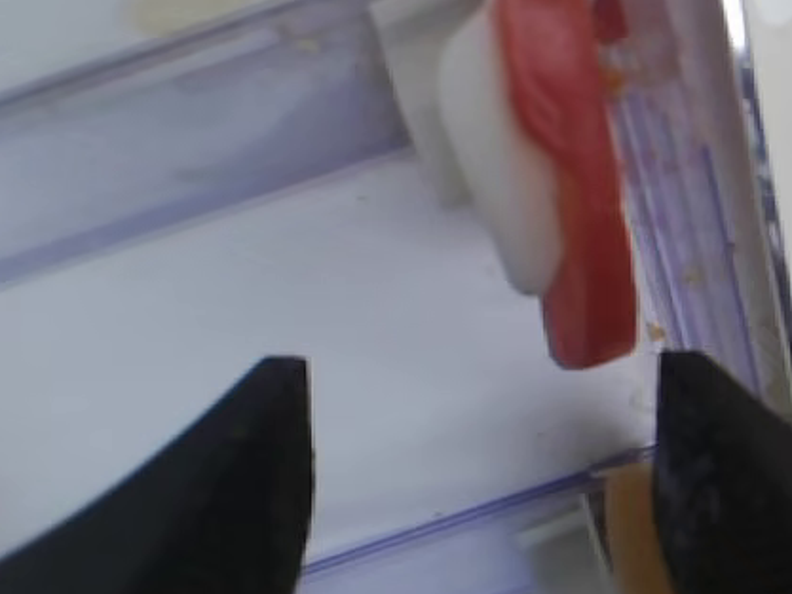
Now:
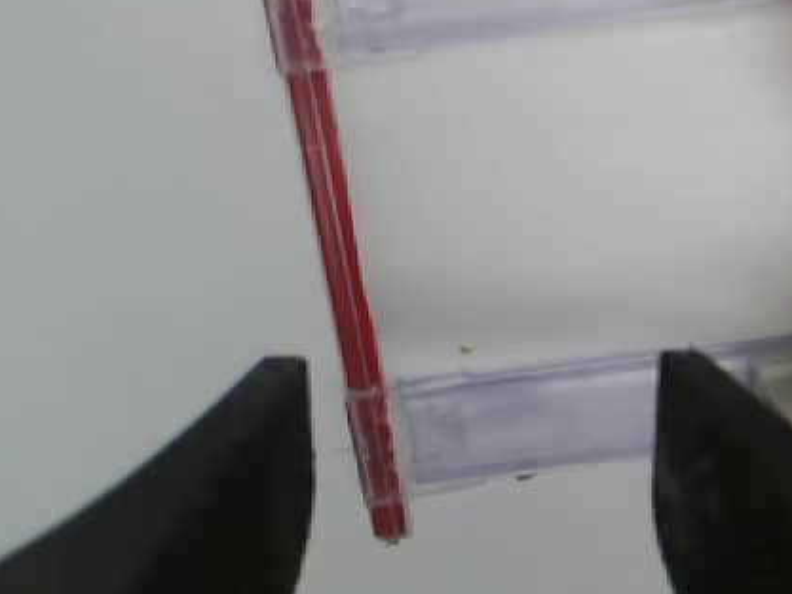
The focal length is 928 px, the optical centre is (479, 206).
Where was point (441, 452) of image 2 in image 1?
out of view
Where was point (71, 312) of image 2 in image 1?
out of view
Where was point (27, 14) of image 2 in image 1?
out of view
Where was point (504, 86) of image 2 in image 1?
[84, 315]
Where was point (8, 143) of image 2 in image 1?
out of view
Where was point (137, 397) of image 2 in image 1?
out of view
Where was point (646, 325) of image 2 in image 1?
[375, 507]
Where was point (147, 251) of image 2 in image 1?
out of view
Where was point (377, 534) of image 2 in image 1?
out of view
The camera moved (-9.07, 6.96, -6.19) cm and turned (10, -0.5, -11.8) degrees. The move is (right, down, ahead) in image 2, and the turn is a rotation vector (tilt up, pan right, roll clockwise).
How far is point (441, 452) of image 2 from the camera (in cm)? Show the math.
In image 1: out of view, so can't triangulate
Estimated depth ≈ 28.6 cm
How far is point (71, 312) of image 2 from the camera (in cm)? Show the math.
In image 1: out of view, so can't triangulate
Estimated depth ≈ 26.5 cm
